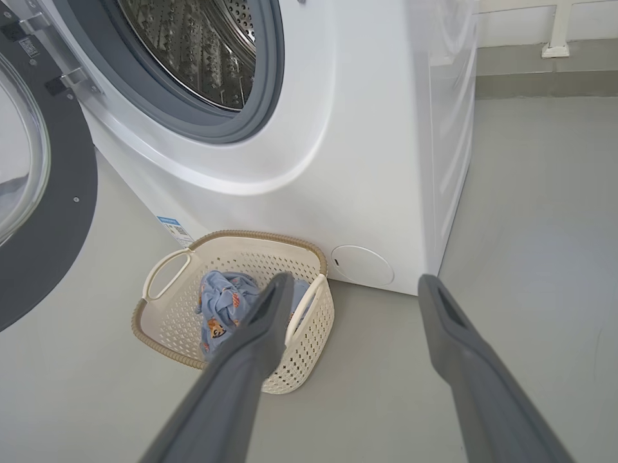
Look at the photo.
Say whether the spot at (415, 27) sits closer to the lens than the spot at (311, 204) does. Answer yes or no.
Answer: Yes
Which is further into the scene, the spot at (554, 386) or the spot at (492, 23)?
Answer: The spot at (492, 23)
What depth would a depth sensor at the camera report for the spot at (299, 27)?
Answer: 30.0 cm
